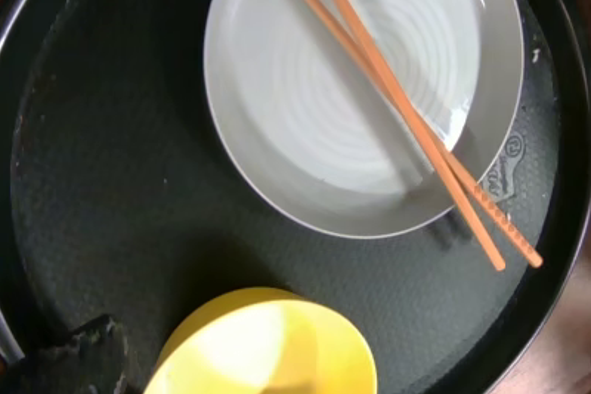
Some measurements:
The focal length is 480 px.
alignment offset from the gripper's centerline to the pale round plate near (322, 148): 2.3cm to the left, 3.5cm down
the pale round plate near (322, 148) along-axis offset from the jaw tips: 17.5cm
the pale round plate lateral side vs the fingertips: left
